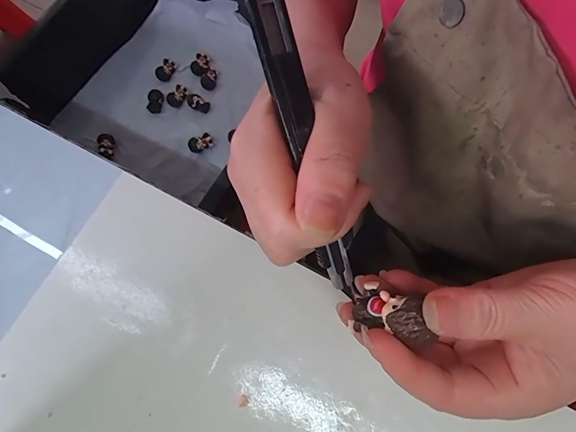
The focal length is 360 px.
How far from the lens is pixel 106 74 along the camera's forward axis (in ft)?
2.18

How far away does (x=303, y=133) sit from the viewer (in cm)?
14.8

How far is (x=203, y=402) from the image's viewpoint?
0.22 meters

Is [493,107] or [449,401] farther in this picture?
[493,107]

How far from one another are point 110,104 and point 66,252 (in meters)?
0.48

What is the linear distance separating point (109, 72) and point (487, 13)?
2.181 ft

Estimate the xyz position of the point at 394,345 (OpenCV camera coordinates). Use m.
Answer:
(0.044, 0.053, 0.147)

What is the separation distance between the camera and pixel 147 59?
0.67 meters

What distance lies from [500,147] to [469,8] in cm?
7.2

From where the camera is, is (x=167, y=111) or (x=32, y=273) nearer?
(x=32, y=273)

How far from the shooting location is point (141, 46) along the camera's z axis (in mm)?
682

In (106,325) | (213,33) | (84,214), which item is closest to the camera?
(106,325)

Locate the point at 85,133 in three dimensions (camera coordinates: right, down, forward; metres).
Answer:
(-0.334, -0.139, 0.642)

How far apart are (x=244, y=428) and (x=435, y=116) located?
21.0 cm

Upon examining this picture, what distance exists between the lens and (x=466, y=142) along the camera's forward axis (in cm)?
20.9

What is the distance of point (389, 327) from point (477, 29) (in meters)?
0.14

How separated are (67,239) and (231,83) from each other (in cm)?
45.0

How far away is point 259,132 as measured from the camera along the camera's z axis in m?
0.15

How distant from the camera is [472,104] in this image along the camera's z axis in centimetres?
18.9

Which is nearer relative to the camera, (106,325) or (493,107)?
(493,107)

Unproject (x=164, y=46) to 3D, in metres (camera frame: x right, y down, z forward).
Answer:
(-0.218, -0.304, 0.675)

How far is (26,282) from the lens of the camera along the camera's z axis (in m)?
0.26

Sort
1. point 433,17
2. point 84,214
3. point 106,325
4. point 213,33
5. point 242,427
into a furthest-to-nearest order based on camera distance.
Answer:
point 213,33 > point 84,214 > point 106,325 > point 242,427 > point 433,17
